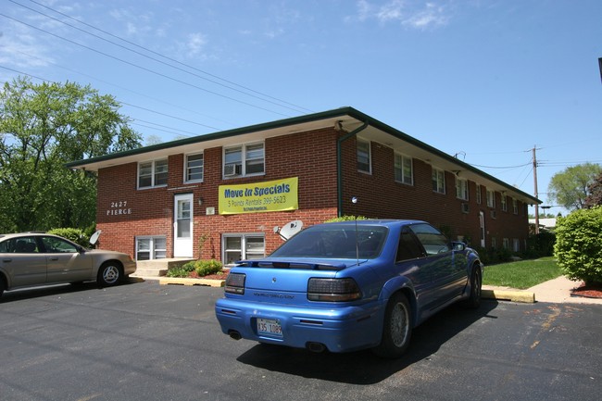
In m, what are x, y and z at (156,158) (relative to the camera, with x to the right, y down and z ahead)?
(-5.28, -1.53, 15.23)

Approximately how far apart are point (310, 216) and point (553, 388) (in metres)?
8.10

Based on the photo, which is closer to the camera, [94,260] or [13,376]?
[13,376]

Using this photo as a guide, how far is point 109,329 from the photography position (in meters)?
6.21

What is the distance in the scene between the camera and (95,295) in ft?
30.7

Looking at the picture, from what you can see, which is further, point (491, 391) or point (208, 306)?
point (208, 306)

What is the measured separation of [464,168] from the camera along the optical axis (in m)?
17.7

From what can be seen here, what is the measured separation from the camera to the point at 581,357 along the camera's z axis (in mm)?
4375

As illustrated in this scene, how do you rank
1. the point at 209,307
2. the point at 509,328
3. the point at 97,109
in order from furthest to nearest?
the point at 97,109 > the point at 209,307 > the point at 509,328

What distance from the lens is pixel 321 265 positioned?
13.3 ft

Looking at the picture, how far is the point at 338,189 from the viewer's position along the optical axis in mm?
10961

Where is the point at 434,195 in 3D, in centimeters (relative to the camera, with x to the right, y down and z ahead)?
(546, -19, 1694)

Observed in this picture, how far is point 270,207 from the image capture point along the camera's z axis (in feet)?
40.0

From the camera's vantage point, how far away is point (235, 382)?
155 inches

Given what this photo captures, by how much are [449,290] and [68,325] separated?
584 centimetres

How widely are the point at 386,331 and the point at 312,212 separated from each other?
727cm

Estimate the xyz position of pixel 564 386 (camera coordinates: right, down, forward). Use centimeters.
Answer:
(229, 162, 362)

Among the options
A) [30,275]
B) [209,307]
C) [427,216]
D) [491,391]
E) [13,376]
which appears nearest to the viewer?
[491,391]

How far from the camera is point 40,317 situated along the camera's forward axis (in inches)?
286

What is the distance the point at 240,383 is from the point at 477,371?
2.27 meters

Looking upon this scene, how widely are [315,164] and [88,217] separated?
29.3m

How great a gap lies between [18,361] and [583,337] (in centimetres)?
673

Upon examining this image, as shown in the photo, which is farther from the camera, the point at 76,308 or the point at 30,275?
the point at 30,275
